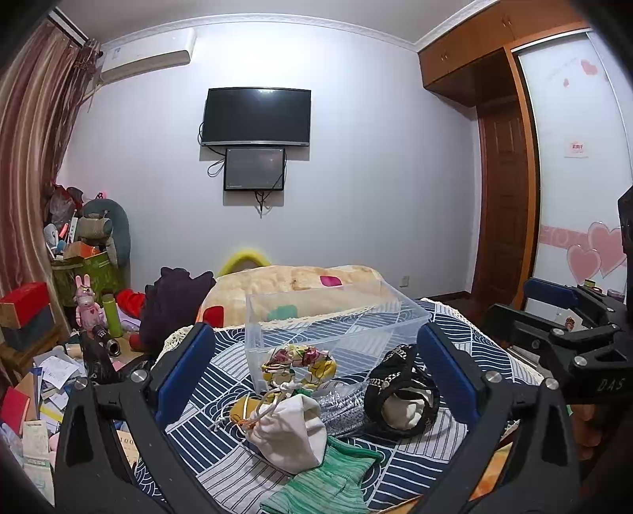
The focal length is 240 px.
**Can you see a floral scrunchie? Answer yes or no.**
yes

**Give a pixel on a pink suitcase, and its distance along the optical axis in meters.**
not in this picture

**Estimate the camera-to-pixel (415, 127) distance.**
1.73m

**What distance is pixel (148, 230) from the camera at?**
1.41m

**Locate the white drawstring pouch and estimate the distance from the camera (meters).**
(290, 433), 0.15m

